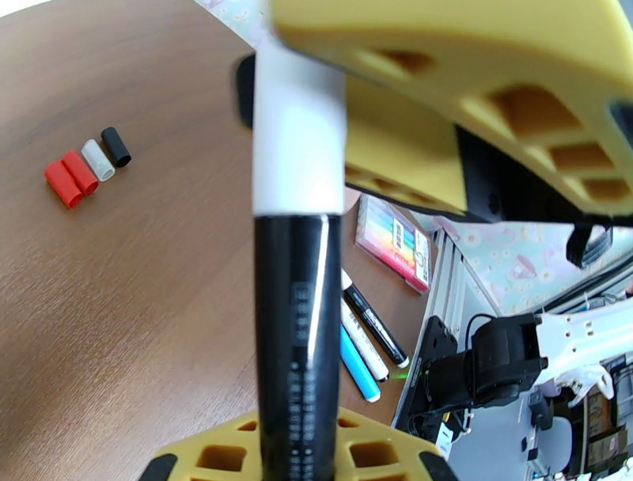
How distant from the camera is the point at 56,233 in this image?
0.188 meters

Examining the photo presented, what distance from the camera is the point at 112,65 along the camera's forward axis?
275 millimetres

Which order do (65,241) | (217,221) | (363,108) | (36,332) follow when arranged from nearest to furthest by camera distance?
(363,108) → (36,332) → (65,241) → (217,221)

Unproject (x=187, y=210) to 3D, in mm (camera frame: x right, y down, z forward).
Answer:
(-95, -33, 268)

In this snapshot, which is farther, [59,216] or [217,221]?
[217,221]

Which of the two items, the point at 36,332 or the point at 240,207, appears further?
the point at 240,207

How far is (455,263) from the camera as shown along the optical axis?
0.543 m

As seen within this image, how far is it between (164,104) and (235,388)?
0.279 metres

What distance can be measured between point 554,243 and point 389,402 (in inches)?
17.58

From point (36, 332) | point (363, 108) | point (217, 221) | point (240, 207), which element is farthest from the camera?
point (240, 207)

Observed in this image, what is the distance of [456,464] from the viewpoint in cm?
32.9

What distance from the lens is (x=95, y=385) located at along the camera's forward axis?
6.54 inches

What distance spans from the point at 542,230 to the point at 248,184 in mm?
512

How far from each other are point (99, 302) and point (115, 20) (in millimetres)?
379

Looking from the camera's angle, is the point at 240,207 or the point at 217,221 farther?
the point at 240,207

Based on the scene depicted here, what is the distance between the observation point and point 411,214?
1.710 feet

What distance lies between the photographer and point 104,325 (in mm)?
188

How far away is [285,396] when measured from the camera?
0.167 feet

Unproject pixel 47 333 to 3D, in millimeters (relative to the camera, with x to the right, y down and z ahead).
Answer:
(-162, 53, 159)

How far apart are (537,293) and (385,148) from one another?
674mm

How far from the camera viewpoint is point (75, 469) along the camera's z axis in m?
0.129

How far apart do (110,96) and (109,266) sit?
0.180m

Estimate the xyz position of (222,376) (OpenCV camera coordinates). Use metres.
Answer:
(-0.057, 0.091, 0.225)
